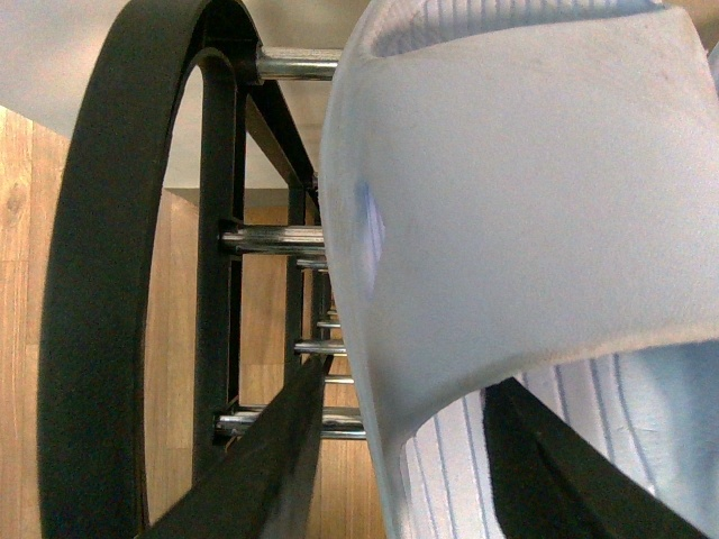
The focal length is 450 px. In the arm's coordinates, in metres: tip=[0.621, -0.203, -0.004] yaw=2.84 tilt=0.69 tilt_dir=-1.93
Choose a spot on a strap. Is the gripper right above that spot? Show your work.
Strap: at (518, 202)
Where the gripper would land: (397, 370)
Gap right in the picture ≈ 0.020 m
Gap up in the picture ≈ 0.033 m
Picture right, in the arm's axes = (cos(yaw), sin(yaw)) = (cos(2.84), sin(2.84)) = (-0.955, 0.297)
Picture up, in the arm's axes = (-sin(yaw), cos(yaw)) = (-0.297, -0.955)
Move = gap right × picture right + gap up × picture up = 0.020 × (-0.955, 0.297) + 0.033 × (-0.297, -0.955) = (-0.029, -0.026) m
Goal = tip + move = (0.621, -0.203) + (-0.029, -0.026) = (0.592, -0.229) m
Distance to move = √((-0.029)² + (-0.026)²) = 0.039 m
Lined up (within 0.02 m)? 0.039 ≥ 0.02, so no
